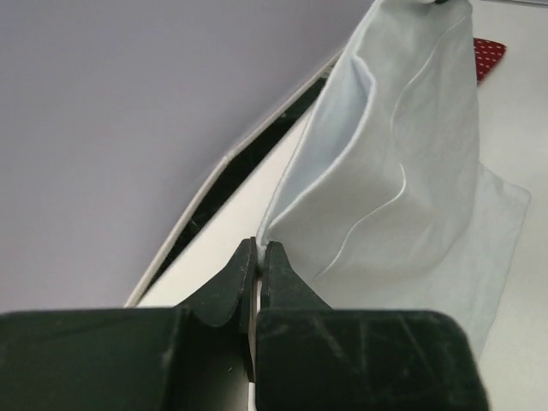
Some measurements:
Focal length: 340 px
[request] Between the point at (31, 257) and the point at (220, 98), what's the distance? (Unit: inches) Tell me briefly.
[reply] Somewhere around 12.7 inches.
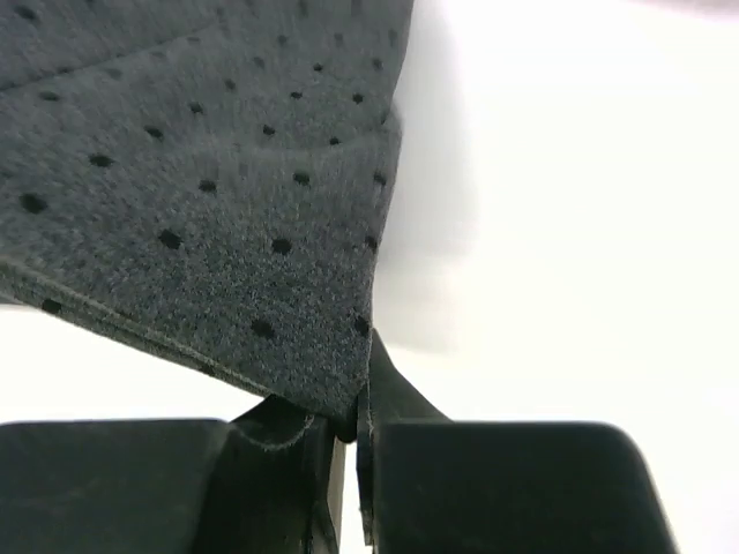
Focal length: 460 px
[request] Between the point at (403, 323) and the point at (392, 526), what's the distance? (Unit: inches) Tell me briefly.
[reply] Somewhere around 9.7 inches.
